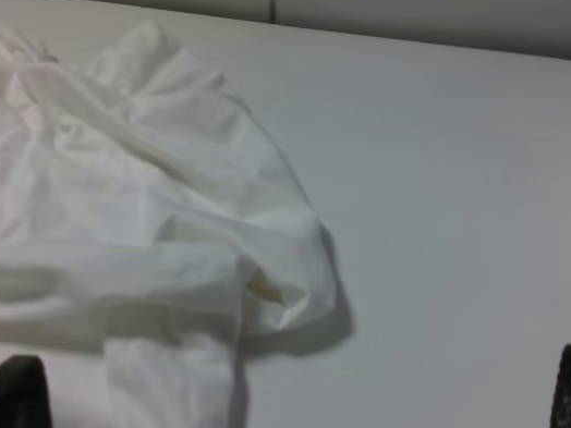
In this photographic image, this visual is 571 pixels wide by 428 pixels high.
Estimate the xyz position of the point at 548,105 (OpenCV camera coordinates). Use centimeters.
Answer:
(24.8, -10.2, 63.4)

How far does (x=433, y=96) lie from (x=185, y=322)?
1.196ft

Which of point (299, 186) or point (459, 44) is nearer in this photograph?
point (299, 186)

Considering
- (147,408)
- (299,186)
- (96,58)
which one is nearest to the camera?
(147,408)

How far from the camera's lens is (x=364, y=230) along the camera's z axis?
51.0 cm

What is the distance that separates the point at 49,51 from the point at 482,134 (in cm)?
41.1

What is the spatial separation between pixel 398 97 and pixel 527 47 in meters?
0.177

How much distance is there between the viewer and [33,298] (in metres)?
0.381

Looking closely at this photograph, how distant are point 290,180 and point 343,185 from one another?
64 mm

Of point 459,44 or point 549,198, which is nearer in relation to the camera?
point 549,198

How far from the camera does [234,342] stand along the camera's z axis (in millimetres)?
393

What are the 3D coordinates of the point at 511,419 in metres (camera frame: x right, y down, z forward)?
(0.138, 0.126, 0.408)

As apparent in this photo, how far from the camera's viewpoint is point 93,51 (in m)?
0.645

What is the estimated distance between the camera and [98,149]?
50.3cm

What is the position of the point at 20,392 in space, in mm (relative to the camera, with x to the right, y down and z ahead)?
(-43, 29, 107)

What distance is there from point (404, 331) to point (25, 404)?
364 mm

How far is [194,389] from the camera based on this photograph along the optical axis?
36.3cm

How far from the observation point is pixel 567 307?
18.54 inches

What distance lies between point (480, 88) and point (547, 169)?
117 millimetres

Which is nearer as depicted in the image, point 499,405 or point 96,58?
point 499,405

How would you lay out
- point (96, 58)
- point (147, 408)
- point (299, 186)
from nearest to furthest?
point (147, 408)
point (299, 186)
point (96, 58)

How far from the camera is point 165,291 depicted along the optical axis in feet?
1.180

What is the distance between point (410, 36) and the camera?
2.329ft
